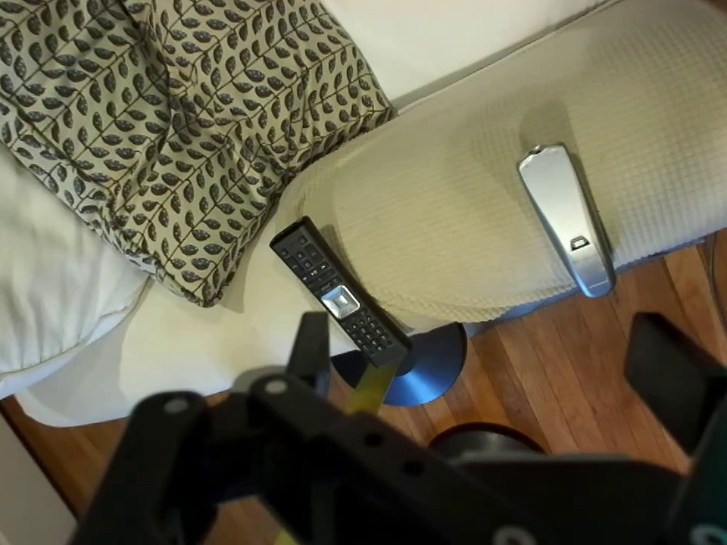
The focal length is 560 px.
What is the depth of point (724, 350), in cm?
115.0
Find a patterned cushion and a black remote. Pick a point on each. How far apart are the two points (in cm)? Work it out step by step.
Patterned cushion: at (166, 104), depth ≈ 62.2 cm
Black remote: at (297, 244), depth ≈ 56.6 cm
Offset across the image ≈ 22.2 cm
Depth offset = 62.2 - 56.6 = 5.6 cm
Total distance = √(offset across the image² + depth offset²) = √(22.2² + 5.6²) = 22.9 cm
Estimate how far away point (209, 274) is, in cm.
60.5
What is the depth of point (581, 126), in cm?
51.5
